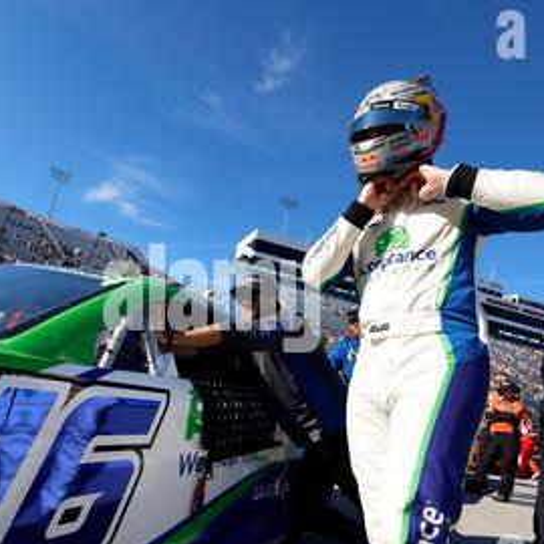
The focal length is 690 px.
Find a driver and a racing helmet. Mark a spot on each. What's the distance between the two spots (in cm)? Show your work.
Driver: pixel (420, 323), depth ≈ 199.7 cm
Racing helmet: pixel (395, 127), depth ≈ 210.1 cm
Difference across the image ≈ 59.5 cm
Depth difference = 210.1 - 199.7 = 10.4 cm
Distance = sqrt(difference across the image^2 + depth difference^2) = sqrt(59.5^2 + 10.4^2) = 60.4 cm
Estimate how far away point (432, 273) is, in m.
2.05
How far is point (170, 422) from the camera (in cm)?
234.8
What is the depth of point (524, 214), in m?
1.93
